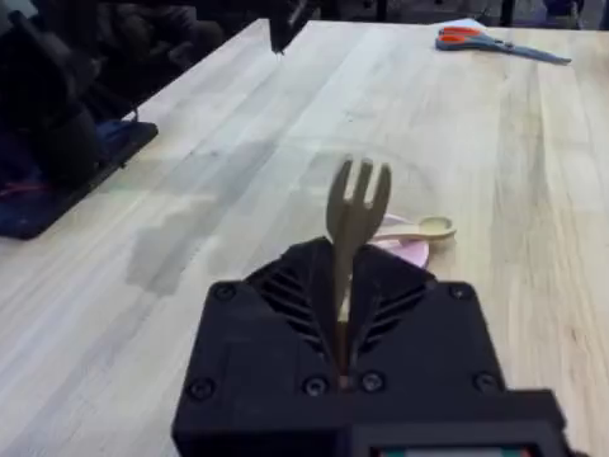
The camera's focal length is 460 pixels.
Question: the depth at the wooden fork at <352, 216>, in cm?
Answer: 18.5 cm

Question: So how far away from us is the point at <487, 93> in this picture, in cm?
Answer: 56.5 cm

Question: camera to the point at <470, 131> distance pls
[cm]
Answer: 49.7 cm

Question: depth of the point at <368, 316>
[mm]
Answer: 140 mm

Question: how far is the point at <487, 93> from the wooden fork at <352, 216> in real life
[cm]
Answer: 46.4 cm

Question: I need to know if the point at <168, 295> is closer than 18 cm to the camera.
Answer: no

